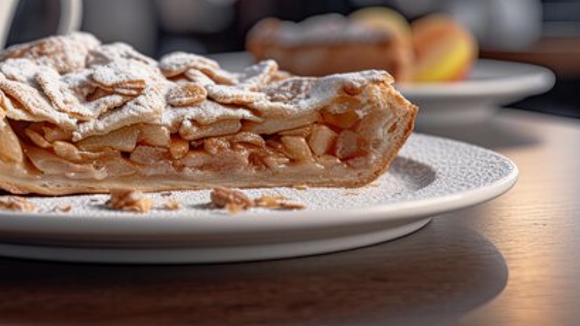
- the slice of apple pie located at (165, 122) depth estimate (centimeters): 54.0
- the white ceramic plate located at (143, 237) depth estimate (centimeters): 45.1
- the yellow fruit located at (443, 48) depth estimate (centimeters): 90.7
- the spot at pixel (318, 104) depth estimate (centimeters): 54.6
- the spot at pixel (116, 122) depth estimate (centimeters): 53.7
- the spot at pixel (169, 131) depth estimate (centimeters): 54.3
